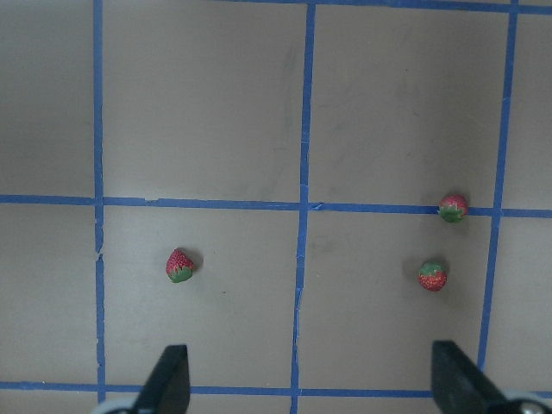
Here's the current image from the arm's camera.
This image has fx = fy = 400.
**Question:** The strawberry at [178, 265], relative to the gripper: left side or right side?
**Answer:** left

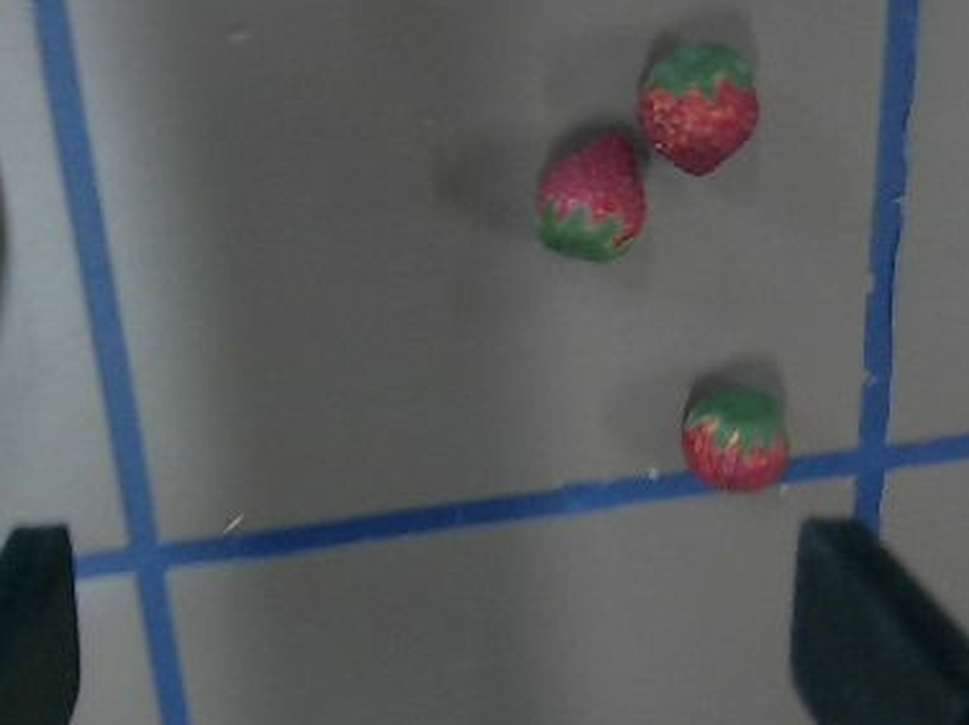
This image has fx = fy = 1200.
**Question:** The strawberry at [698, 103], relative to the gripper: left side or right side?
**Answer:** right

